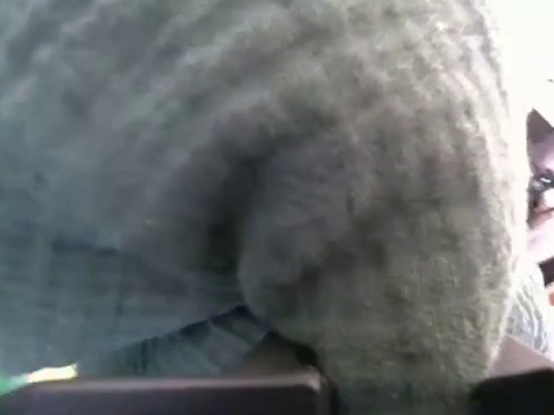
<question>Which lies at the greater depth: the surface at [324, 270] or the surface at [66, 267]?
1) the surface at [66, 267] 2) the surface at [324, 270]</question>
<answer>1</answer>
<question>how far away is the surface at [17, 338] from the camera in this shot
1) 19.3 cm 2) 11.2 cm</question>
<answer>2</answer>
<question>Checking: how far is the surface at [474, 120] from the surface at [463, 275]?
1) 3.7 cm 2) 2.6 cm</question>
<answer>2</answer>
<question>The surface at [474, 120] nearer to the lens than the surface at [72, 328]?
1) No 2) Yes</question>
<answer>2</answer>
<question>Give me the range from the camera to the surface at [391, 410].
1) 9.6 cm 2) 6.5 cm 3) 14.1 cm 4) 20.7 cm</question>
<answer>2</answer>
<question>Can you tell how far the surface at [463, 275] is from the camera?
1) 1.5 cm 2) 6.9 cm 3) 3.2 cm</question>
<answer>2</answer>
<question>Please compute the straight-line distance between the surface at [66, 267] and the surface at [72, 328].</question>
<answer>1.7 cm</answer>
